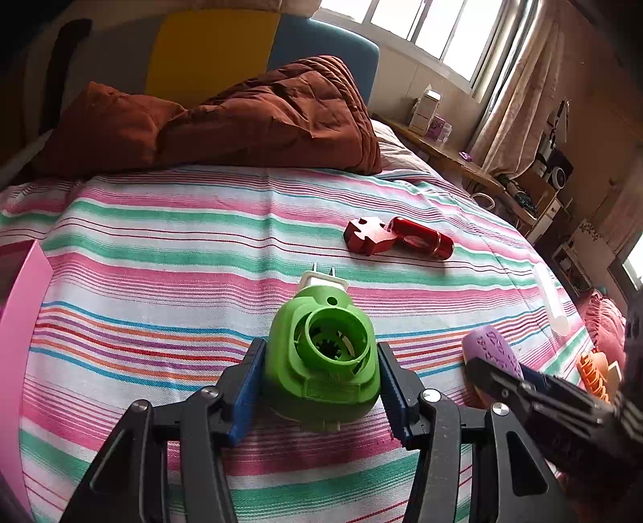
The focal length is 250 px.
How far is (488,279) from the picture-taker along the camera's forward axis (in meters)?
0.25

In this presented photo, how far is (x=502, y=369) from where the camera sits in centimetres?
11.5

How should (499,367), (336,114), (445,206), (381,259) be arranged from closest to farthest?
(499,367) < (381,259) < (336,114) < (445,206)

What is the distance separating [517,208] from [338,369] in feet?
5.61

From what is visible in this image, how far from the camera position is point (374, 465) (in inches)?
3.66

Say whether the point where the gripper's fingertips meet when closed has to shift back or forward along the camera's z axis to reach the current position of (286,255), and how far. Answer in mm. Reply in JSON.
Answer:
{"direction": "forward", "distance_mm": 41}

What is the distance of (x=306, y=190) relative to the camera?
0.24m

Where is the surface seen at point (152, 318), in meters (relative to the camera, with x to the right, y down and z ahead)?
(-0.089, 0.020, 0.110)

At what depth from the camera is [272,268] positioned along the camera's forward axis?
0.16 m

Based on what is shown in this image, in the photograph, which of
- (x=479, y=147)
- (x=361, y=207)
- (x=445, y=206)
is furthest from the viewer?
(x=479, y=147)

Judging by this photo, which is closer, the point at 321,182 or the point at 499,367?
the point at 499,367

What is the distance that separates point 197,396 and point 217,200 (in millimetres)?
172

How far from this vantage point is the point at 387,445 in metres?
0.10

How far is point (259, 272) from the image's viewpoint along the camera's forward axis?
155 mm

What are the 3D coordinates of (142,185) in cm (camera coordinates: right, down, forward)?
(-16.8, -9.1, 17.8)

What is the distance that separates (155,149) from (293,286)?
0.667 feet

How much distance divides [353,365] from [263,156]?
0.24m

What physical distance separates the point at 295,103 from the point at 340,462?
1.269 ft

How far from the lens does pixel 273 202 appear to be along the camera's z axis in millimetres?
212

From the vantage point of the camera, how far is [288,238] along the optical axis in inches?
7.28

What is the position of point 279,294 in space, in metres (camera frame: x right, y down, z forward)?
(-0.024, 0.008, 0.147)

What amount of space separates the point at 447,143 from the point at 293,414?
5.169 feet

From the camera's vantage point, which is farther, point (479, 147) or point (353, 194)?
point (479, 147)

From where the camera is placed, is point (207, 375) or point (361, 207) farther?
point (361, 207)

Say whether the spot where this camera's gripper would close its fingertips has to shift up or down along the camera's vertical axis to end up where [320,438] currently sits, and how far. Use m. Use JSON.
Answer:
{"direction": "down", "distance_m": 0.038}

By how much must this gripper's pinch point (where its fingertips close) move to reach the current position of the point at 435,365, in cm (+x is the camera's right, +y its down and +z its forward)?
(7.9, 2.3, 1.7)

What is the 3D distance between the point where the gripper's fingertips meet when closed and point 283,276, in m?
0.05
